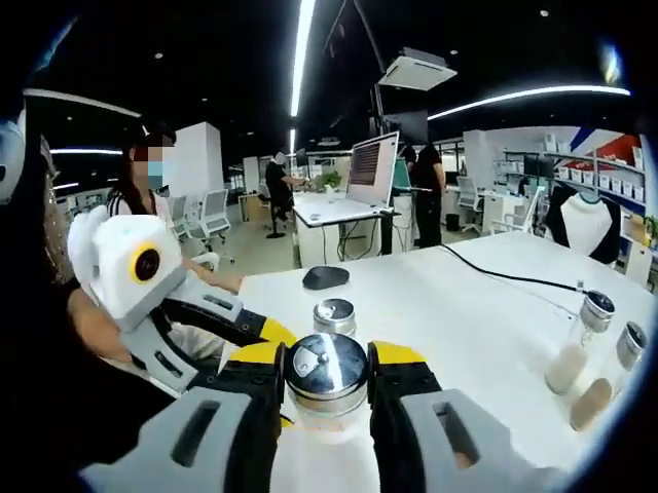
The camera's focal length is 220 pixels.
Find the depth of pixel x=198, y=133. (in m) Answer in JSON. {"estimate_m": 3.644}
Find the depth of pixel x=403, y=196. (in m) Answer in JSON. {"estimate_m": 1.903}
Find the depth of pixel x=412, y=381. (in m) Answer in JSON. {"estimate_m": 0.063}
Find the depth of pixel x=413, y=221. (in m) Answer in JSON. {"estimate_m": 2.010}
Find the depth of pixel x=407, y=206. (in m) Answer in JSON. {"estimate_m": 1.900}
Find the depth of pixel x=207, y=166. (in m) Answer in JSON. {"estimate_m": 3.946}
